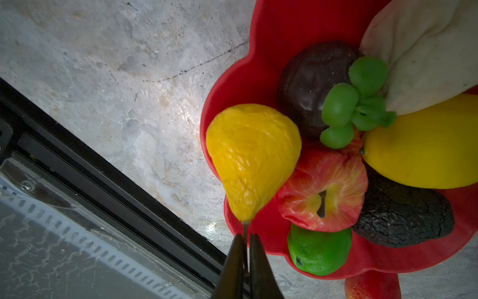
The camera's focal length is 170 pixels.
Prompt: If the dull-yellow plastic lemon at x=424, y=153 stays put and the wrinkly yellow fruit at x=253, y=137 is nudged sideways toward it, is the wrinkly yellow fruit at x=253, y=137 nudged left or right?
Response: right

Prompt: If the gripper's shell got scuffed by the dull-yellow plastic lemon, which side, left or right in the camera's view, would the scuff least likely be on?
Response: left

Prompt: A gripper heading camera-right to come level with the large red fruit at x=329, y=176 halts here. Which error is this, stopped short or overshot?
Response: stopped short

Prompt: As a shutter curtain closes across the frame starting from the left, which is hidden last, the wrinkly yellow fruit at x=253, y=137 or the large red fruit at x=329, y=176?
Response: the large red fruit

